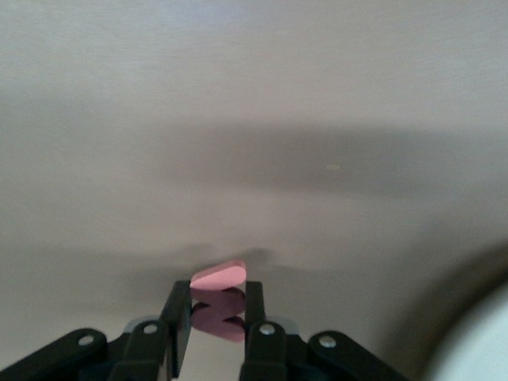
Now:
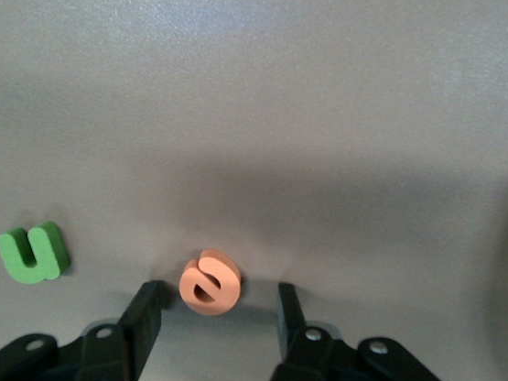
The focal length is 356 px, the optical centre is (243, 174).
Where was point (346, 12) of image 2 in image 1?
[233, 258]
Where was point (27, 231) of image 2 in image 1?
out of view
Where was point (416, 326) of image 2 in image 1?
out of view
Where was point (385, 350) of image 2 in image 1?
on the gripper
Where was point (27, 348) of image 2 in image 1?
on the gripper
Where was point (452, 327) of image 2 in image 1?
out of view
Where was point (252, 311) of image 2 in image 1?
out of view
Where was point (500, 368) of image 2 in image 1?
out of view
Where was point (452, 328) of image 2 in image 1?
out of view
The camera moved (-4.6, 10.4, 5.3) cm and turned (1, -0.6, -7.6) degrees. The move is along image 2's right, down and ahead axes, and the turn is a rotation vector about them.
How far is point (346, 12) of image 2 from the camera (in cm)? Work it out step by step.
Match in image 1: (233, 258)
Lens distortion: small
Without the rotation = (233, 258) rotated by (-1, 0.6, 7.6) degrees = (225, 263)
Shift in y = 263 - 12 = 251 px
Pixels from centre = 263 - 174 = 89 px
Depth = (focal length × move down - pixels from centre × move ahead) / shift = (356 × 10.4 - 89 × 5.3) / 251 = (3702.4 - 471.7) / 251 = 3230.7 / 251 = 12.9 cm
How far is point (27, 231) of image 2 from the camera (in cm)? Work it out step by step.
Match in image 1: out of view, so can't triangulate
Depth ≈ 15.3 cm
